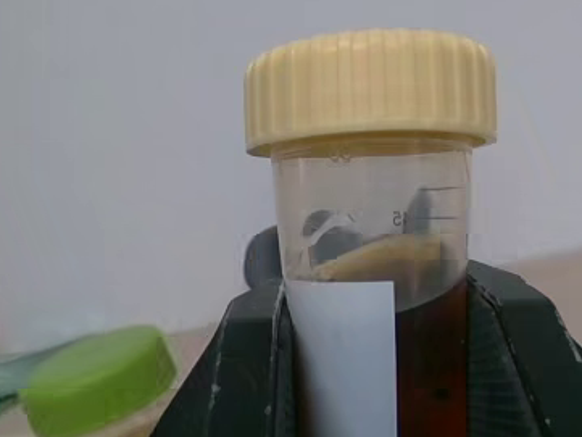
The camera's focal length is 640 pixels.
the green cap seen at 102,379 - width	34 millimeters.
